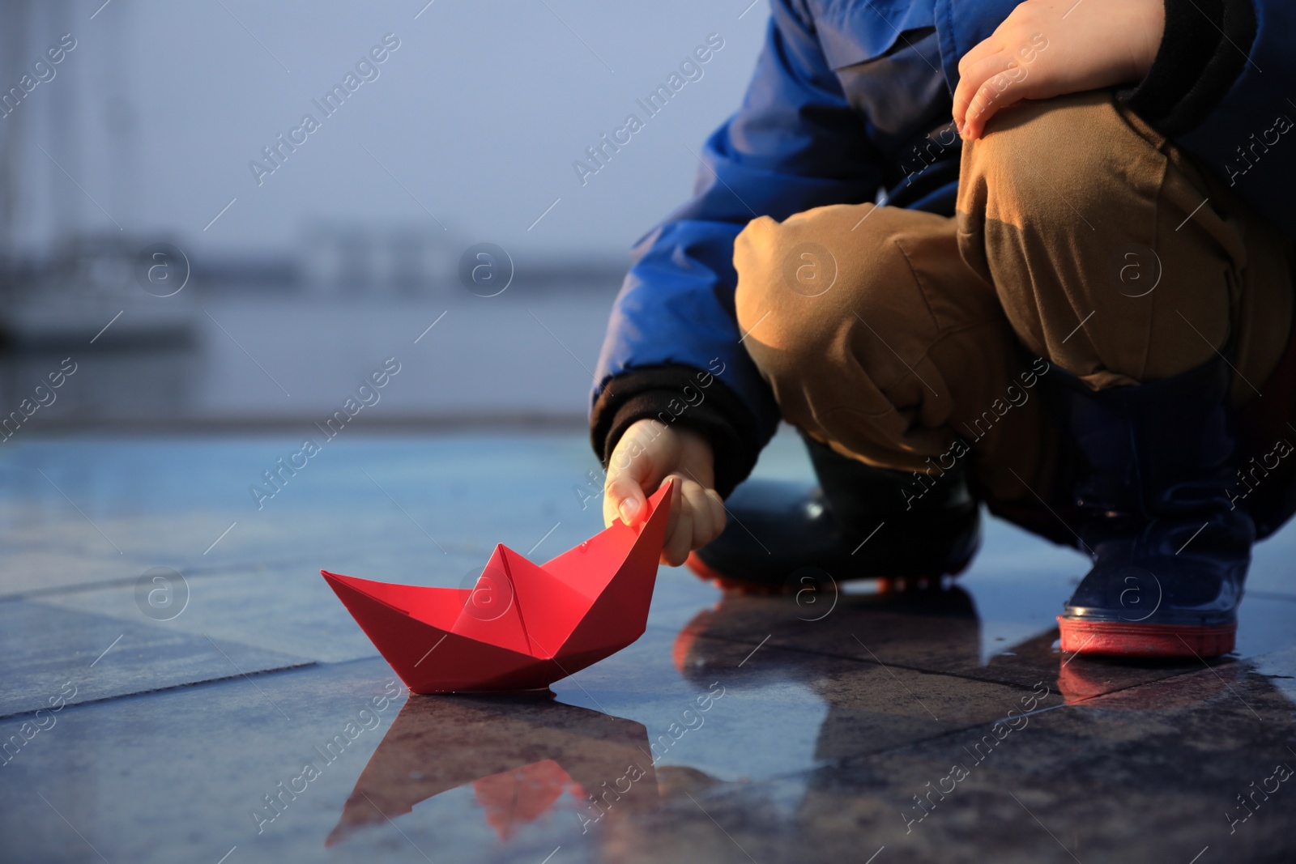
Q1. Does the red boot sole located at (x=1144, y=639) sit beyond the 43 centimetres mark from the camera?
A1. yes

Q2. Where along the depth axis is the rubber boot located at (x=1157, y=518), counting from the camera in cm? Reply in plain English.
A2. The image puts the rubber boot located at (x=1157, y=518) at a depth of 95.6 centimetres.

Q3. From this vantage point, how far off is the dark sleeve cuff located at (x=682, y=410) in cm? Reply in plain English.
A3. From the lens, the dark sleeve cuff located at (x=682, y=410) is about 95.8 centimetres away.

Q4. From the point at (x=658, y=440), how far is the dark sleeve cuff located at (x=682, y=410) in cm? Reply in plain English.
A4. The distance separating the point at (x=658, y=440) and the dark sleeve cuff located at (x=682, y=410) is roughly 2.7 centimetres.

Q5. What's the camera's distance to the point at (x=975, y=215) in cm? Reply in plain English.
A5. From the lens, the point at (x=975, y=215) is about 92.0 centimetres away.

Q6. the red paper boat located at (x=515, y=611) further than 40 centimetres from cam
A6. yes

